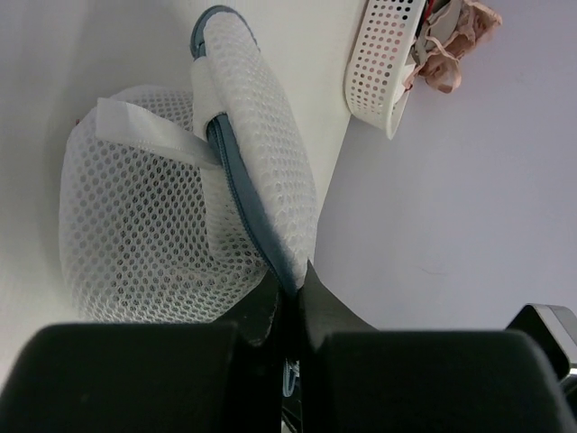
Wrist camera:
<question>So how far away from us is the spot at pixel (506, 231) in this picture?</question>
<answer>The camera is 660 mm from the spot at pixel (506, 231).</answer>
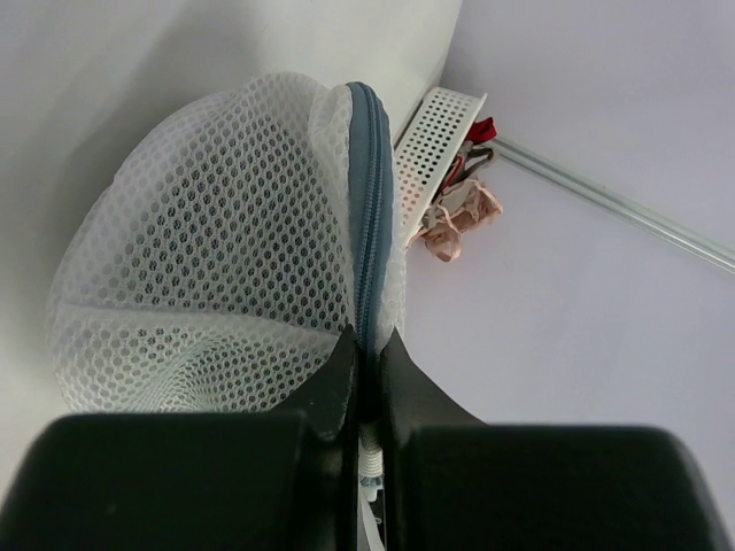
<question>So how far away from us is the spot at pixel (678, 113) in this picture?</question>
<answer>The camera is 624 mm from the spot at pixel (678, 113).</answer>
